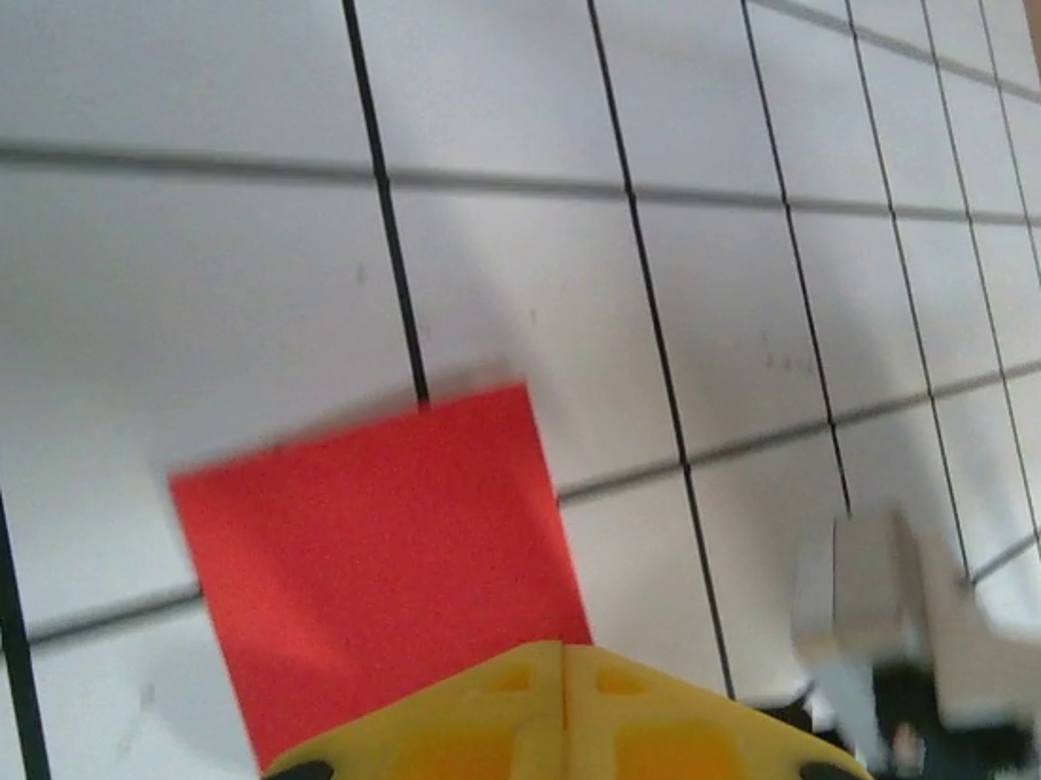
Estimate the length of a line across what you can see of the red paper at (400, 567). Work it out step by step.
True size ~ 10.0 cm
Edges: (213, 623), (559, 521)
Apparent size = sqrt((559 - 213)**2 + (623 - 521)**2) = 361 px
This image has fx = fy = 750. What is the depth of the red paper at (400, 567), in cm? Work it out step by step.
Depth = focal length * true size / apparent size = 750 * 10.0 / 361 = 20.8 cm
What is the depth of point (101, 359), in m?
0.16
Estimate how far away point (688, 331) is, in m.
0.28
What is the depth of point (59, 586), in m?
0.15
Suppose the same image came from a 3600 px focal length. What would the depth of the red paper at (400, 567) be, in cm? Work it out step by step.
Depth = focal length * true size / apparent size = 3600 * 10.0 / 361 = 99.7 cm
